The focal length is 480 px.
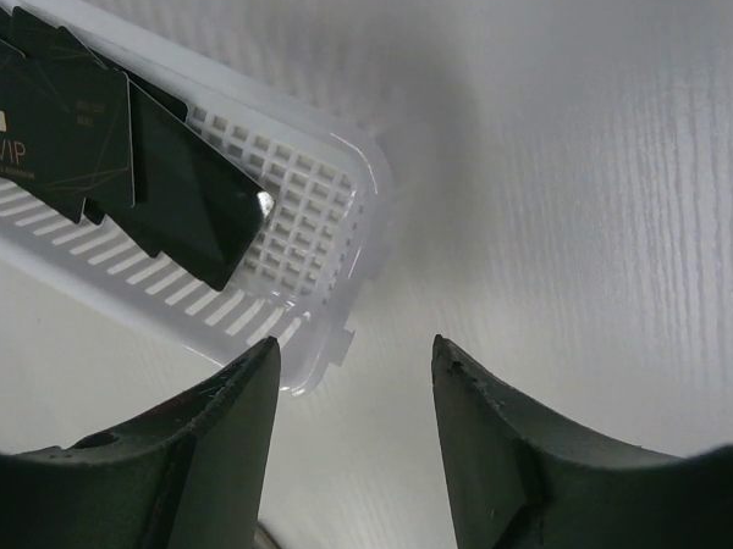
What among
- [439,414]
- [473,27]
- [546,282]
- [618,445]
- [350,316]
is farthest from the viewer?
[350,316]

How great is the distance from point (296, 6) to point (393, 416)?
0.171 meters

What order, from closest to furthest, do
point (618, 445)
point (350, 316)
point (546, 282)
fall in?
point (618, 445) → point (546, 282) → point (350, 316)

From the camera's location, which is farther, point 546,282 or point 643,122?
point 546,282

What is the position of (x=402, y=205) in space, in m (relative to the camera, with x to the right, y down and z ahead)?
(0.014, -0.026, 0.185)

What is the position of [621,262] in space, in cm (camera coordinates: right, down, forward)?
(9.1, -0.4, 16.9)

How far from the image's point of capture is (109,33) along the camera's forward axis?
19.5 centimetres

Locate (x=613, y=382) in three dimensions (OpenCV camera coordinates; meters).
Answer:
(0.096, 0.042, 0.184)

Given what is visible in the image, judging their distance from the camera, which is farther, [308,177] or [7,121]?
[7,121]

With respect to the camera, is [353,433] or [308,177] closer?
[308,177]

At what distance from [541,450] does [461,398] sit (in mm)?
38

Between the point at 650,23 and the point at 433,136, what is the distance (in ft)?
0.241

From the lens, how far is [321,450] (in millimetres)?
236

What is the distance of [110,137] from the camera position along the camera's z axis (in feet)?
0.662

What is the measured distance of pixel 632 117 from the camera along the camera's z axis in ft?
0.506

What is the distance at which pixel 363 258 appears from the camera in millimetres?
196

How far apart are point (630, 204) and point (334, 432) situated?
161 millimetres

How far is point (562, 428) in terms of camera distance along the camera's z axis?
8.1 cm

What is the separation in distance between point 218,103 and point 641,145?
0.512ft

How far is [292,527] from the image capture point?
0.853ft

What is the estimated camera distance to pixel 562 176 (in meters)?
0.166

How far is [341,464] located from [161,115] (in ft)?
0.585

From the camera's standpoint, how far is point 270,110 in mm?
187
